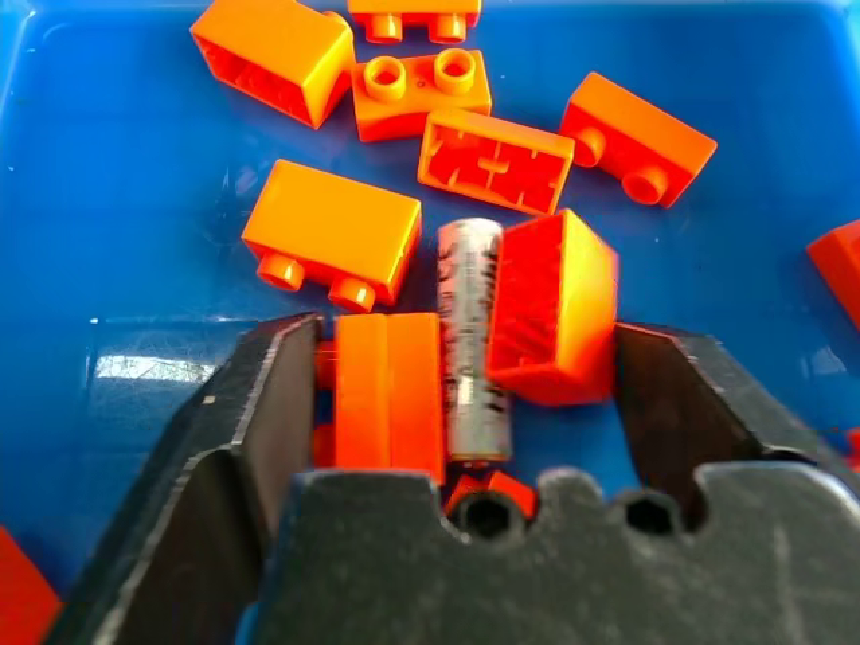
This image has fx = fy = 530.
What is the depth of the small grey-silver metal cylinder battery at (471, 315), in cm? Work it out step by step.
Actual span ≈ 4.5 cm
Endpoints: (468, 219), (477, 461)
Span in pixels = √((477 - 468)² + (461 - 219)²) = 242 px
Depth = focal length × actual span / span in pixels = 530 × 4.5 / 242 = 9.9 cm
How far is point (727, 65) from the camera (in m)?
0.12
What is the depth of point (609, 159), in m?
0.11
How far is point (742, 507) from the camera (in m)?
0.05
